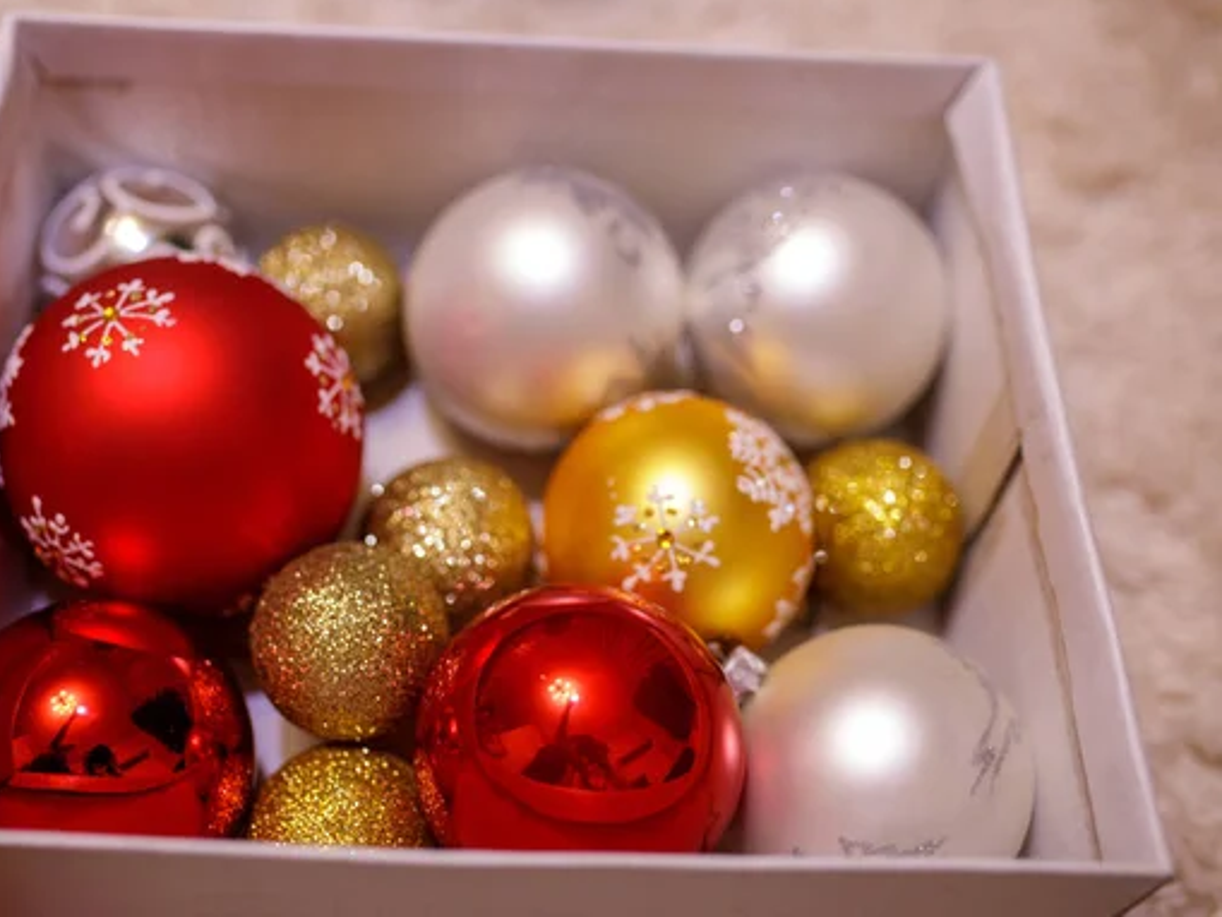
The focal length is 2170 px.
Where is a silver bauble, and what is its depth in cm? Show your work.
Location: (884, 752)
Endpoints: (747, 733), (1033, 774)
Apparent span = sqrt((1033 - 747)^2 + (774 - 733)^2) = 289 px
Physical span ≈ 6.0 cm
Depth = focal length * physical span / apparent span = 2170 * 6.0 / 289 = 45.1 cm
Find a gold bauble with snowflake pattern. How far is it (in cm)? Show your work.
Location: (685, 514)
Endpoints: (562, 454), (810, 577)
Apparent span = sqrt((810 - 562)^2 + (577 - 454)^2) = 277 px
Physical span ≈ 6.0 cm
Depth = focal length * physical span / apparent span = 2170 * 6.0 / 277 = 47.0 cm
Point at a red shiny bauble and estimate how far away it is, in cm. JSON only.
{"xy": [178, 435], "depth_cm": 45.5}
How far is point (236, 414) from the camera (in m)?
0.458
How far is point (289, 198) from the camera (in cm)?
54.7
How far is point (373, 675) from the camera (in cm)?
45.2
